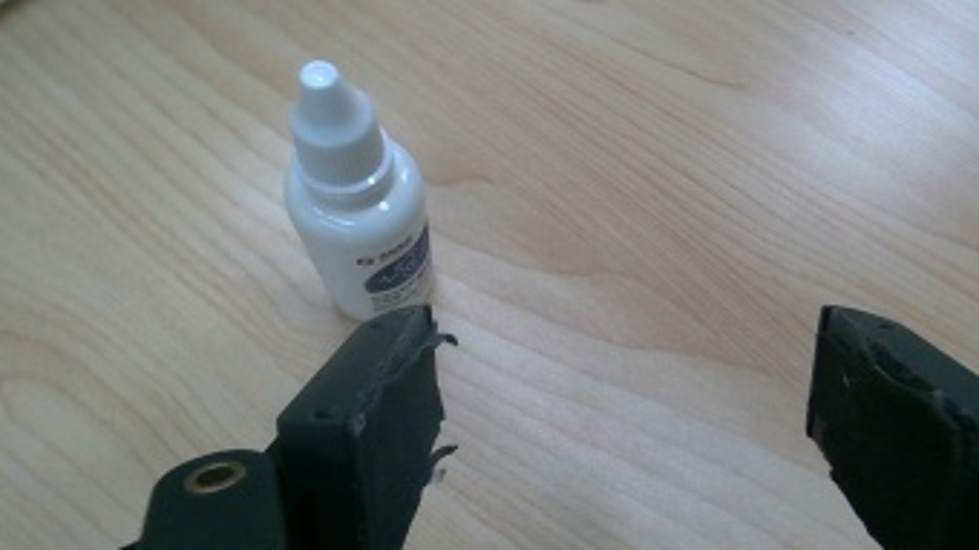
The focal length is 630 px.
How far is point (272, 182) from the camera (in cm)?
19.1
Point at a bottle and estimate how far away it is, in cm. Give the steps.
Pixel: (358, 211)
Opposite edges: (293, 218), (411, 159)
Apparent size = sqrt((411 - 293)**2 + (218 - 159)**2) = 132 px
Physical size ~ 2.9 cm
Distance from the camera = focal length * physical size / apparent size = 630 * 2.9 / 132 = 13.8 cm
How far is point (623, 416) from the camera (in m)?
0.18
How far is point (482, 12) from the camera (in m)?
0.23
